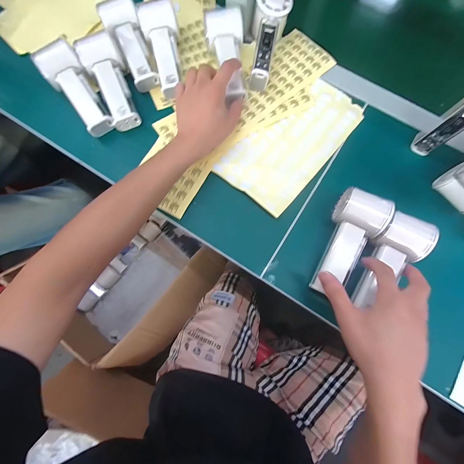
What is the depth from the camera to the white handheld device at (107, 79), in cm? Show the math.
Edge pixels: (90, 34), (134, 128)
Real size across the view ≈ 16.0 cm
Size in the image = sqrt((134 - 90)^2 + (128 - 34)^2) = 104 px
Focal length ≈ 230 px
Depth = focal length * real size / size in the image = 230 * 16.0 / 104 = 35.4 cm
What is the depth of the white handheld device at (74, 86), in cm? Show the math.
Edge pixels: (47, 45), (101, 136)
Real size across the view ≈ 16.5 cm
Size in the image = sqrt((101 - 47)^2 + (136 - 45)^2) = 106 px
Depth = focal length * real size / size in the image = 230 * 16.5 / 106 = 35.8 cm
